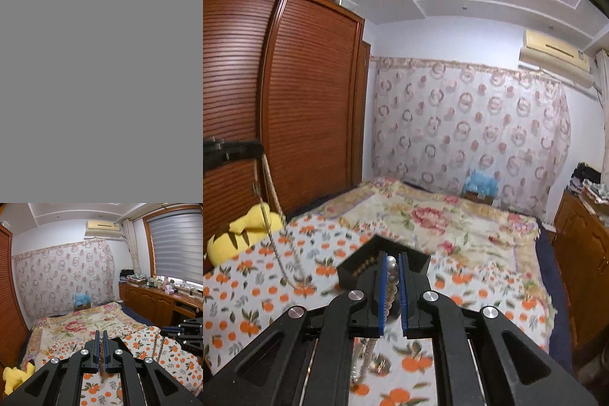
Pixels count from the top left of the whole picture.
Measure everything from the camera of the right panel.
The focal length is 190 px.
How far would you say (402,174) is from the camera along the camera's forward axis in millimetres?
2354

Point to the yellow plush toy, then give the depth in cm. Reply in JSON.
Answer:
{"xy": [247, 225], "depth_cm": 55.0}

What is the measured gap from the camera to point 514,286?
2.269ft

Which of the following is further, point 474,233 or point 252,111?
point 474,233

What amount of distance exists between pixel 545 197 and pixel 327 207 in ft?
6.85

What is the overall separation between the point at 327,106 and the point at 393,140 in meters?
1.25

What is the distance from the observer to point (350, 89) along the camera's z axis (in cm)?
117.4

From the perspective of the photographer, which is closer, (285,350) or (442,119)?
(285,350)

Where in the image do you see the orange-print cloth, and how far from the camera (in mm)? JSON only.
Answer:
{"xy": [238, 290], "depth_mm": 247}

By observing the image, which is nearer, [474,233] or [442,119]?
[474,233]

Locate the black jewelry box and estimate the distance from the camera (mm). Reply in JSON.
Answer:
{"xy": [362, 253], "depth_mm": 369}

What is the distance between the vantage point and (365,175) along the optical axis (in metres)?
2.53

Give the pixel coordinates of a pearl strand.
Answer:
(392, 278)

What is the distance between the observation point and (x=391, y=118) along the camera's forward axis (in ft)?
7.04

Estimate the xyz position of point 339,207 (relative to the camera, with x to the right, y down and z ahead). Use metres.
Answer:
(-0.383, 0.023, 1.076)

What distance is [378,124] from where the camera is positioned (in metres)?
2.23

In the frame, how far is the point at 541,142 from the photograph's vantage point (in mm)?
1561

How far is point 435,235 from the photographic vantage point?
102.6 cm

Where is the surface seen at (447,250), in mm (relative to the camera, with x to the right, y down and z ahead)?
(209, 229, 915)

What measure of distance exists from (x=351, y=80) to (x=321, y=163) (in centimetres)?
65.0

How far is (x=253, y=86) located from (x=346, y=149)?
2.756ft
